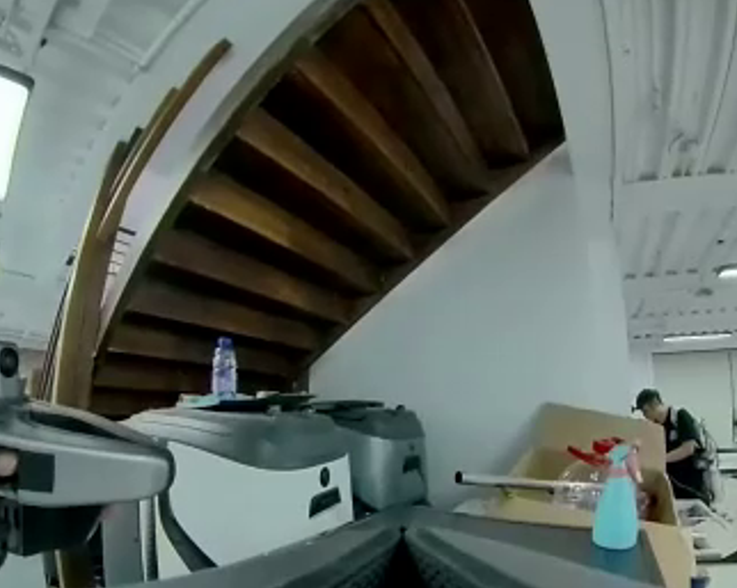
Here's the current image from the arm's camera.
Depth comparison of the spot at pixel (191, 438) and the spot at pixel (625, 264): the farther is the spot at pixel (625, 264).
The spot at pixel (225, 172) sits 4.3 ft from the camera.
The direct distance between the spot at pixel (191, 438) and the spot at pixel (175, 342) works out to 3.7 ft.
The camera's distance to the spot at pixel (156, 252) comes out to 4.1 ft.
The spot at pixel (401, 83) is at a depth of 4.1 ft.
